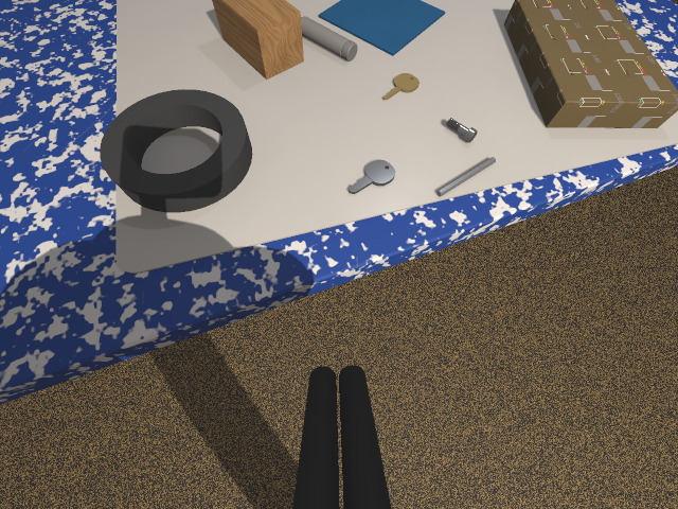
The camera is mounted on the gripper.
measured depth of the bolt at 462,129:
0.29 metres
the marker at 328,38 depth from viewpoint:
0.34 metres
measured depth of the box at 589,66:
0.31 metres
camera depth of pixel 432,365:
0.82 metres
depth to pixel 142,195:
0.24 metres
